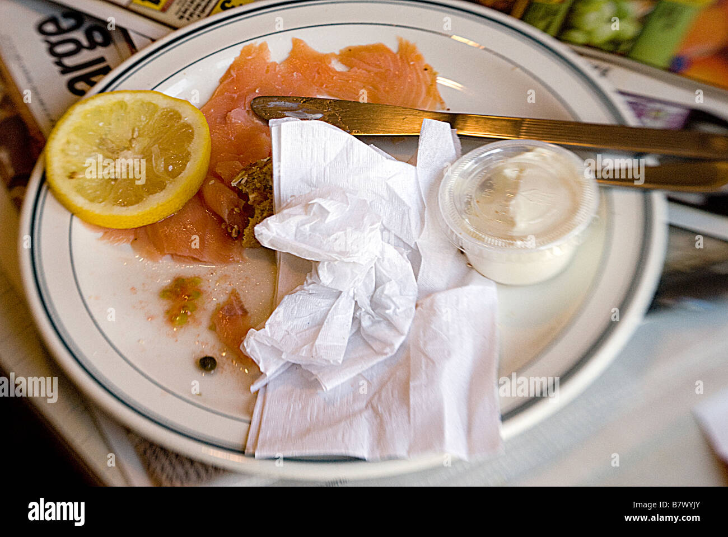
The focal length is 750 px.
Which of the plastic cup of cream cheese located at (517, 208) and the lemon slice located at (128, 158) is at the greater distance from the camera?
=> lemon slice
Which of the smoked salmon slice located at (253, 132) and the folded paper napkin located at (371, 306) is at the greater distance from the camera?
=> smoked salmon slice
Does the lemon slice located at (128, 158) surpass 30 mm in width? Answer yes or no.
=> yes
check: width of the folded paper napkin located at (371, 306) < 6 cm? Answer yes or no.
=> no
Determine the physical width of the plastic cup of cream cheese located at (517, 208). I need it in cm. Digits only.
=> 5.7
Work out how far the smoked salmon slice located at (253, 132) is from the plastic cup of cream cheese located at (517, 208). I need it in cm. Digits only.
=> 12.3
